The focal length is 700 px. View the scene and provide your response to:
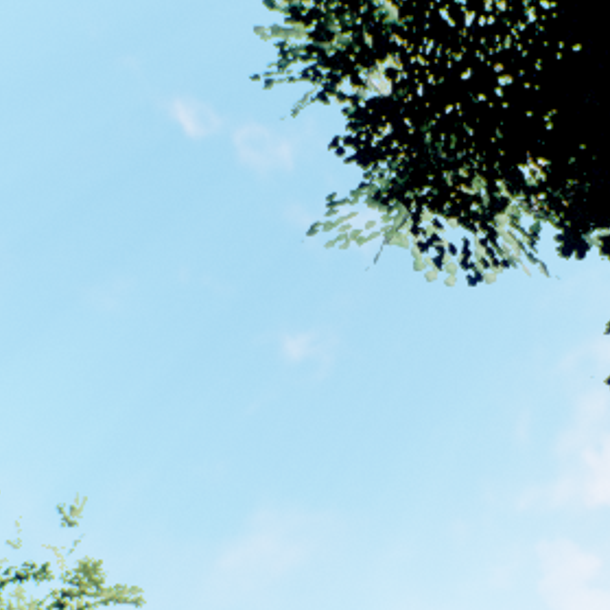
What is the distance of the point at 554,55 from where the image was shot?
1271cm

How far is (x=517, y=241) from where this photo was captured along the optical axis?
1615cm

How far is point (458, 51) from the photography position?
44.0 ft

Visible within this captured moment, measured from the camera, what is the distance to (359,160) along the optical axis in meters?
15.2

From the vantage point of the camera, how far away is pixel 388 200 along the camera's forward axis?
16.6m

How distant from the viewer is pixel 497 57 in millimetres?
13524
